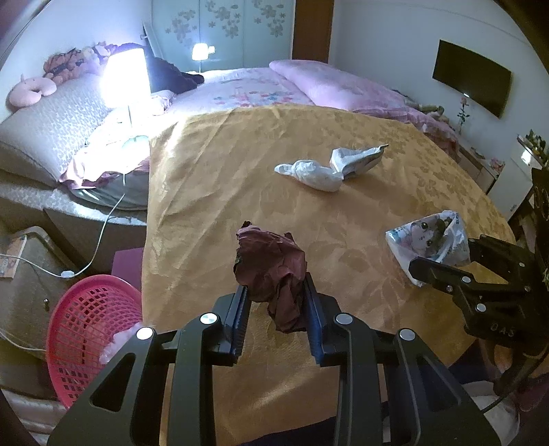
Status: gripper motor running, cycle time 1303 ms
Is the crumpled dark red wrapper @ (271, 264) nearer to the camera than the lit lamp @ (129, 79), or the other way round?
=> Between the lit lamp @ (129, 79) and the crumpled dark red wrapper @ (271, 264), the lens is nearest to the crumpled dark red wrapper.
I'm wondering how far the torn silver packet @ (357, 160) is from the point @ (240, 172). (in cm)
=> distance from the point @ (240, 172) to the torn silver packet @ (357, 160) is roughly 13.6 centimeters
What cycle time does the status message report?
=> 1303 ms
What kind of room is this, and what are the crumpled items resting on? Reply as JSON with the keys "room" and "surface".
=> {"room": "bedroom", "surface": "wooden table"}
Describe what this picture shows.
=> Black robot grippers reach over a wooden table with crumpled wrappers on it, in a bedroom with lit lamps, a bed and a pink bin on the floor.
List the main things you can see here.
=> Table, crumpled wrappers, black grippers, lamps, bed, pink bin, wall-mounted screen
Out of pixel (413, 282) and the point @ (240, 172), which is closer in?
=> When pixel (413, 282) and the point @ (240, 172) are compared by distance to the camera, the closer is pixel (413, 282).
